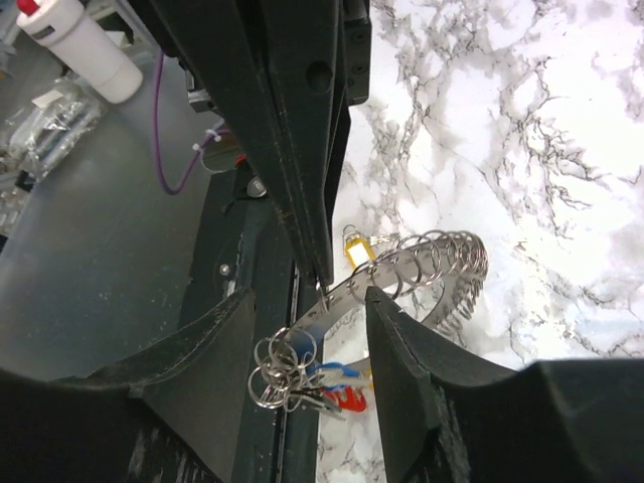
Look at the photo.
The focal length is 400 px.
The distance between the lens and pixel (560, 262) is 294 millimeters.
The distance between the lens and pixel (391, 41) is 481 millimeters.
The distance between the lens and pixel (304, 252) is 148 millimeters.
The distance between the lens and pixel (318, 140) is 128 millimeters.
The distance between the lens and pixel (131, 168) is 570 millimeters.
The distance between the lens and pixel (57, 114) is 627 millimeters.
